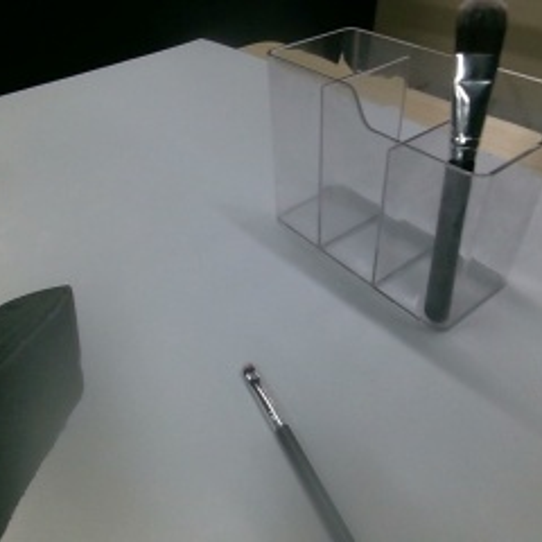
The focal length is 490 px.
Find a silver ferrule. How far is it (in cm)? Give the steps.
Location: (475, 73)
Opposite edges: (465, 160), (478, 55)
Apparent span = √((478 - 465)² + (160 - 55)²) = 106 px
Real span ≈ 4.4 cm
Distance = focal length · real span / apparent span = 490 · 4.4 / 106 = 20.3 cm
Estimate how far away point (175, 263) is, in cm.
27.7
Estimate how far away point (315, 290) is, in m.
0.256
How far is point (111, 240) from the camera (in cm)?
29.6
